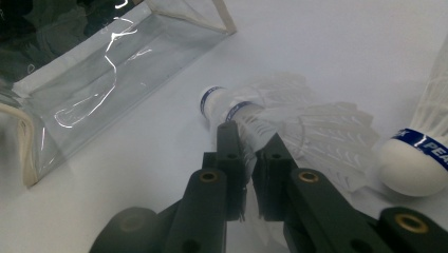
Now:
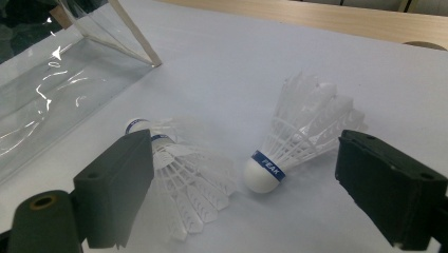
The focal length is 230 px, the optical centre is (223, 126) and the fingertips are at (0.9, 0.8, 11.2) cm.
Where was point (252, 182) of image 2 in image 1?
[398, 178]
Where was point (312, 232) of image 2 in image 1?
out of view
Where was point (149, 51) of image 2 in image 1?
[224, 14]
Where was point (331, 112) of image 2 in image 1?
out of view
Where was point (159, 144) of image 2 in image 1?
[245, 114]
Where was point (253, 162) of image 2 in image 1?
[401, 146]
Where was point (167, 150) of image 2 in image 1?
[260, 118]
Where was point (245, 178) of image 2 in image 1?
[384, 170]
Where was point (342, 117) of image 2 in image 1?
out of view
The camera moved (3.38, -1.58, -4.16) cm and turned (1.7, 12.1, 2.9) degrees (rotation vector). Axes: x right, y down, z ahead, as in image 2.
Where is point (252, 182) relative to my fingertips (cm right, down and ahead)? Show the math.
Same point in image 1: (398, 178)
Lens distortion: small
With the camera's turn undone = (398, 178) rotated by (-1.7, -12.1, -2.9) degrees = (334, 172)
Parallax in x = 334 - 252 = 82 px
Pixels from centre = 334 - 223 = 111 px
Depth = (focal length · move right - pixels from centre · move ahead) / parallax = (230 · 3.38 - 111 · (-4.16)) / 82 = (777.4 - (-461.76)) / 82 = 1239.16 / 82 = 15.1 cm
Right of the camera = (x - centre x) · depth / focal length = (252 - 223) · 15.1 / 230 = 1.9 cm
Down from the camera = (y - centre y) · depth / focal length = (182 - 126) · 15.1 / 230 = 3.7 cm
From the fingertips = (right, down, depth) - fingertips = (1.9, 3.7, 15.1) - (0.9, 0.8, 11.2) = (1.0, 2.9, 3.9) cm
Is that point where the fingertips would close? no
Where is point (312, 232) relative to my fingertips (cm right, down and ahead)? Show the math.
Same point in image 1: out of view, so can't triangulate
Depth by eye ≈ 13.8 cm
Right of the camera = (x - centre x) · depth / focal length = (312 - 223) · 13.8 / 230 = 5.3 cm
Down from the camera = (y - centre y) · depth / focal length = (232 - 126) · 13.8 / 230 = 6.4 cm
From the fingertips = (right, down, depth) - fingertips = (5.3, 6.4, 13.8) - (0.9, 0.8, 11.2) = (4.4, 5.6, 2.6) cm
Is that point where the fingertips would close? no
